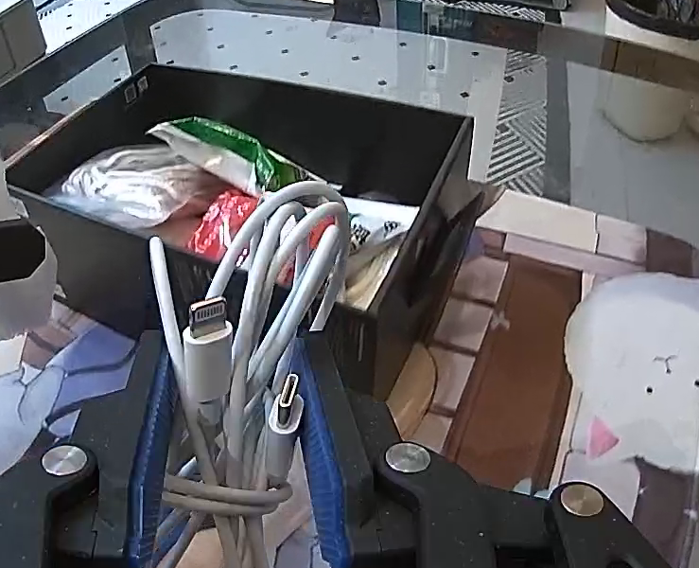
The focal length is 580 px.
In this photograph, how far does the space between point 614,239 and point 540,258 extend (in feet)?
0.161

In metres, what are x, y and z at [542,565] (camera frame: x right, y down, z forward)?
(0.029, 0.040, 0.073)

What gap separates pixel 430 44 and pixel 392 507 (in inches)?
18.49

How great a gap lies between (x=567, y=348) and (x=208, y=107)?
0.693ft

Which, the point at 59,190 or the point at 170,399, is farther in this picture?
the point at 59,190

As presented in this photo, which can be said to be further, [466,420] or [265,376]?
[466,420]

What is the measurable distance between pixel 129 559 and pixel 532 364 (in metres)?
0.205

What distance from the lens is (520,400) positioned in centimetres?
22.8

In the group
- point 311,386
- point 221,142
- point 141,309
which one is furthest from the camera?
point 221,142

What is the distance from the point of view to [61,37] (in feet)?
5.382

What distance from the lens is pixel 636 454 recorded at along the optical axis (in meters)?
0.208

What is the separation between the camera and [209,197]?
247 mm

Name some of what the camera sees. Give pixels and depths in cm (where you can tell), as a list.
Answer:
- glass desk (629, 119)
- green packet (232, 148): 25.0 cm
- coiled white charging cable (253, 365)
- red packet (227, 220)

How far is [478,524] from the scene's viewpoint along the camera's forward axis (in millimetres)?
71

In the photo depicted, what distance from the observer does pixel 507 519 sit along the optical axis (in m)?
0.078

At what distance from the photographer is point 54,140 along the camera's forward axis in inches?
9.39

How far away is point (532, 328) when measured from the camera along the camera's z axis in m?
0.254

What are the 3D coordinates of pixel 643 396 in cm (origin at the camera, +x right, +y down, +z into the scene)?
(12.9, 5.1, 22.6)
